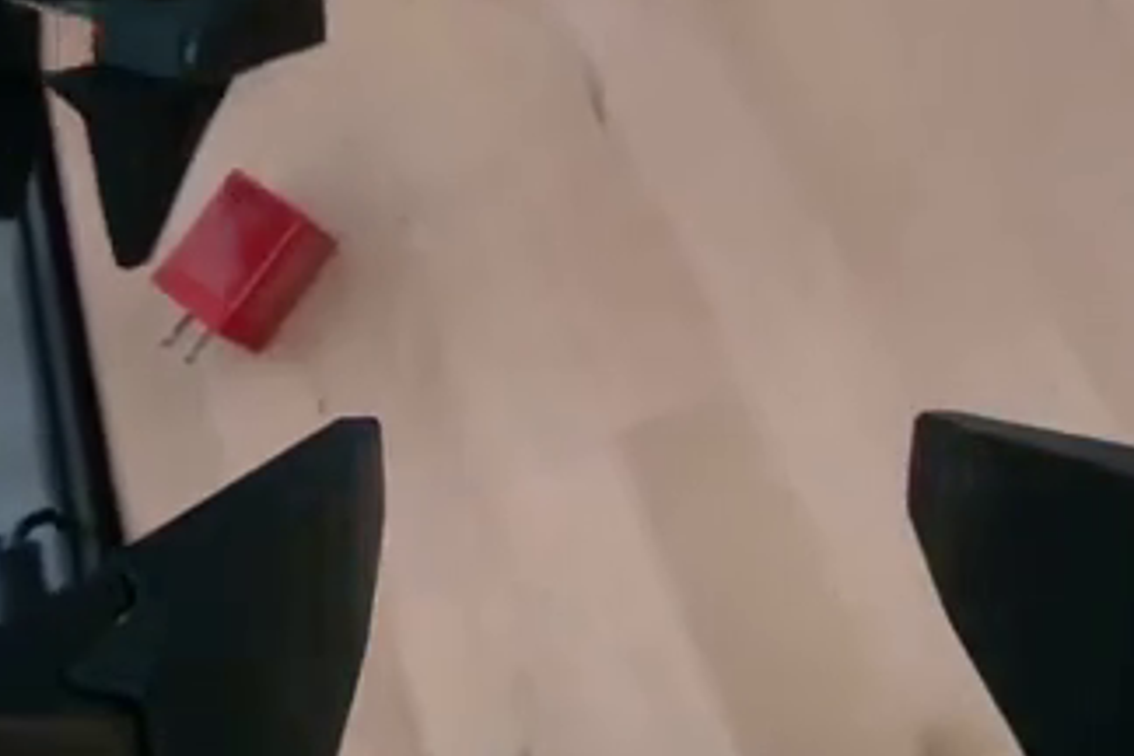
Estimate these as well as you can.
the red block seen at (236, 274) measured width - 4.9 cm
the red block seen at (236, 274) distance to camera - 42.8 cm
